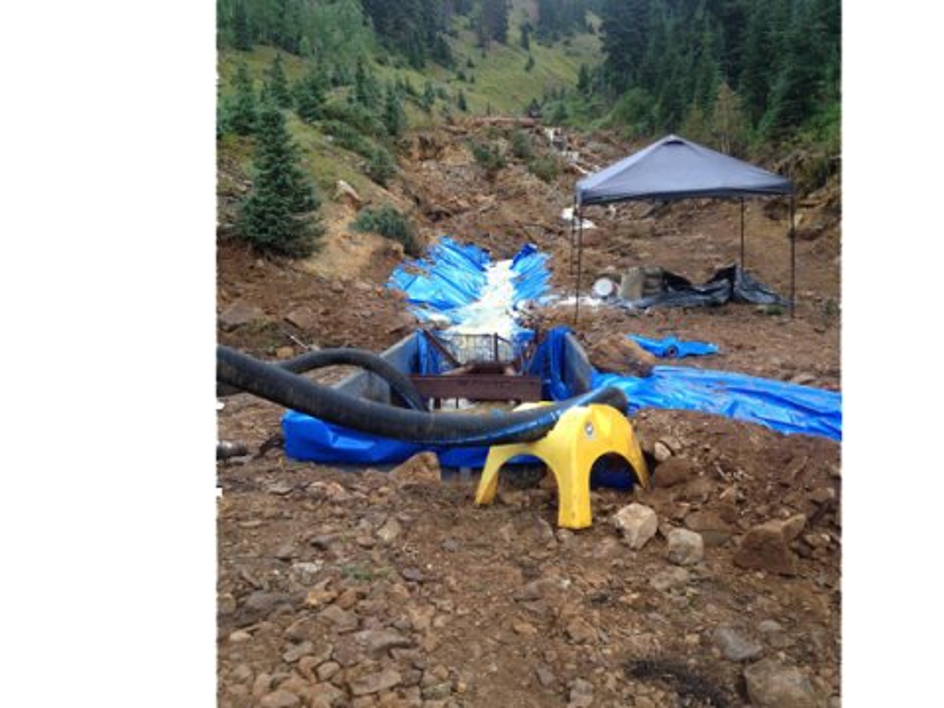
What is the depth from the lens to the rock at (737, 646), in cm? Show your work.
Edge pixels: (714, 631), (758, 657)
Real size across the line of sight ≈ 12.9 cm
Size in the image = √((758 - 714)² + (657 - 631)²) = 51 px
Focal length ≈ 660 px
Distance = focal length × real size / size in the image = 660 × 12.9 / 51 = 166.9 cm
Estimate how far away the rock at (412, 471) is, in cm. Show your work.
Edge pixels: (389, 476), (441, 473)
Real size across the line of sight ≈ 22.5 cm
Size in the image = √((441 - 389)² + (476 - 473)²) = 52 px
Distance = focal length × real size / size in the image = 660 × 22.5 / 52 = 285.6 cm
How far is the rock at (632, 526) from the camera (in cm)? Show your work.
Edge pixels: (622, 506), (644, 546)
Real size across the line of sight ≈ 15.1 cm
Size in the image = √((644 - 622)² + (546 - 506)²) = 46 px
Distance = focal length × real size / size in the image = 660 × 15.1 / 46 = 216.7 cm
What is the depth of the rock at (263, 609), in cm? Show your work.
Edge pixels: (239, 613), (286, 595)
Real size across the line of sight ≈ 12.9 cm
Size in the image = √((286 - 239)² + (613 - 595)²) = 50 px
Distance = focal length × real size / size in the image = 660 × 12.9 / 50 = 170.3 cm
